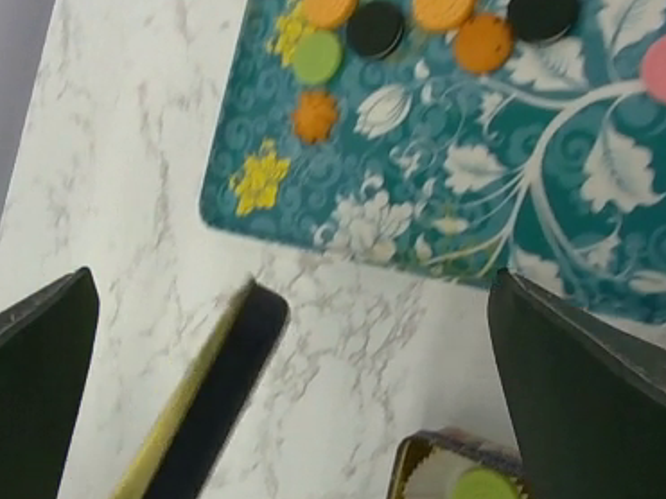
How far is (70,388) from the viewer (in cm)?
13.3

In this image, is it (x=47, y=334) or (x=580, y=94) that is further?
(x=580, y=94)

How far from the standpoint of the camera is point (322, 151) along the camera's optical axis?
54.0 centimetres

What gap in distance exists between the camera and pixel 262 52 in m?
0.588

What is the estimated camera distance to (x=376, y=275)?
0.505 m

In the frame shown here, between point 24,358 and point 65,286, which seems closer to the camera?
point 24,358

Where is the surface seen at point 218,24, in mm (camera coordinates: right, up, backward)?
(-106, 209, -632)

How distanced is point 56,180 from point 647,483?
28.85 inches

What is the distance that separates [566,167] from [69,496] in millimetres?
518

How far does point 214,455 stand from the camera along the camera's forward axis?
0.197 meters

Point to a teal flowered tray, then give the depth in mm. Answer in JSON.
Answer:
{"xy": [589, 212], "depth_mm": 427}

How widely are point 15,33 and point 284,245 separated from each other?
0.518m

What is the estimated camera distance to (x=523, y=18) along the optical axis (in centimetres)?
45.4

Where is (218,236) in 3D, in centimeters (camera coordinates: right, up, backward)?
(-9.8, 1.2, -59.3)

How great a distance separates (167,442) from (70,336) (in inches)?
2.71

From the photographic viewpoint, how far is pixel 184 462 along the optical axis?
7.56 inches

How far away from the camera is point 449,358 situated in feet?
1.535
